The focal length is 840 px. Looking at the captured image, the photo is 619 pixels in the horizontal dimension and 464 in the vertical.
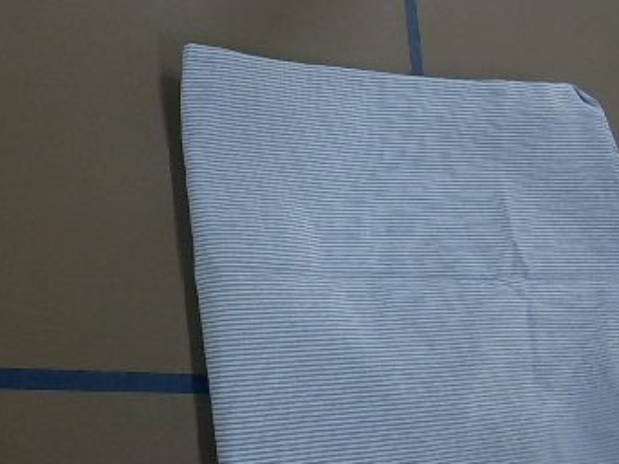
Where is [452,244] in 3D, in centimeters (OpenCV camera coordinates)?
(9.0, 0.7, 55.1)

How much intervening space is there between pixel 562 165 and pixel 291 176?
21.7 cm

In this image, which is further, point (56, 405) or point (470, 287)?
point (470, 287)

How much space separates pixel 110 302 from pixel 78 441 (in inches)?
2.78

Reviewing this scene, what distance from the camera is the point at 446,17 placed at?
607 mm

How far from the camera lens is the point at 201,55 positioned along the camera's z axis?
0.487 meters

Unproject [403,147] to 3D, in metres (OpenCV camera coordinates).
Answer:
(0.060, -0.055, 0.552)

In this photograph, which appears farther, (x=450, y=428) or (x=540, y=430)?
(x=540, y=430)

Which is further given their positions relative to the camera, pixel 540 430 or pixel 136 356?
pixel 540 430

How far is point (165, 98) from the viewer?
480mm

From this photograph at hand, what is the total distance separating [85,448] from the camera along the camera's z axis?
1.346 feet

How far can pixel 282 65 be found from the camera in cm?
51.8

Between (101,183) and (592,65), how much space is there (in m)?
0.411

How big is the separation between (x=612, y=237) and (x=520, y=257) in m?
0.085

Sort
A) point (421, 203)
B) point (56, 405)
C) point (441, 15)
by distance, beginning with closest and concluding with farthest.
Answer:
1. point (56, 405)
2. point (421, 203)
3. point (441, 15)

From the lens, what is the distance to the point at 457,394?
52.4cm

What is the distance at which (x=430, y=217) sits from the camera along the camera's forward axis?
1.800 feet

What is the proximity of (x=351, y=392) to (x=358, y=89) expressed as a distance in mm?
191

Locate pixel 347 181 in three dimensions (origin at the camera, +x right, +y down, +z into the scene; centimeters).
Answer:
(2.3, -3.1, 52.3)

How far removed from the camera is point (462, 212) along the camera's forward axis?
1.844ft

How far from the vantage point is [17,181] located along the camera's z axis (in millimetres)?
424

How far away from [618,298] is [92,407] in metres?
0.370

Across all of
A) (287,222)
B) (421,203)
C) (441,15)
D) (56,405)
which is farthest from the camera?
(441,15)
